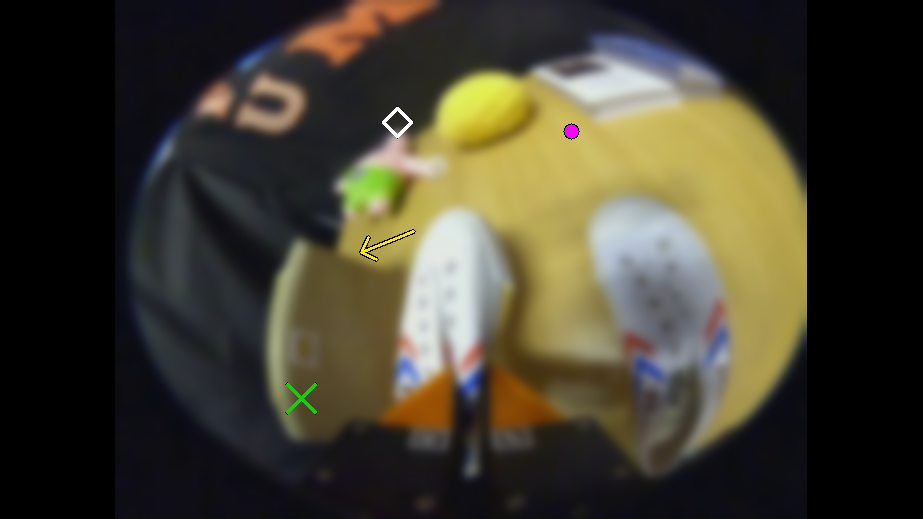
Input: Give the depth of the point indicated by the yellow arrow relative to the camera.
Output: roughly 541 mm
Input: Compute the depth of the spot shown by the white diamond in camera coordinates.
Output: roughly 623 mm
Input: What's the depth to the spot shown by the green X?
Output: roughly 158 mm
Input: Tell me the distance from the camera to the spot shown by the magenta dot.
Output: roughly 251 mm
